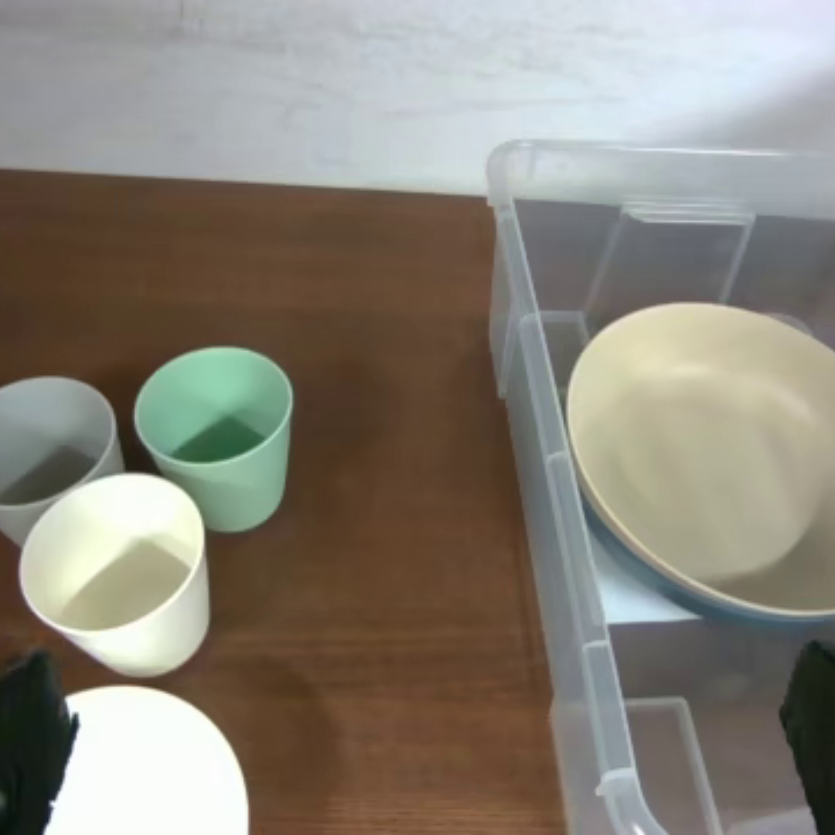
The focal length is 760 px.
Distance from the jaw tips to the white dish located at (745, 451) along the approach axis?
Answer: 35.0 cm
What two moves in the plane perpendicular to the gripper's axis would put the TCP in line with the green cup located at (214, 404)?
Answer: Left by 12.3 cm and down by 10.5 cm
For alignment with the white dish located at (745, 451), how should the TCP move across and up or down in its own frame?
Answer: Right by 19.8 cm and down by 15.7 cm
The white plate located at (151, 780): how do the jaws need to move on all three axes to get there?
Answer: Left by 12.4 cm, down by 21.6 cm and forward by 15.5 cm
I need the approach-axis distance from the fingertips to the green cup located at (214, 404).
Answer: 30.9 cm
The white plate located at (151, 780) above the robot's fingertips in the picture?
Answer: No
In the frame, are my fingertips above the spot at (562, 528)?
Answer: No
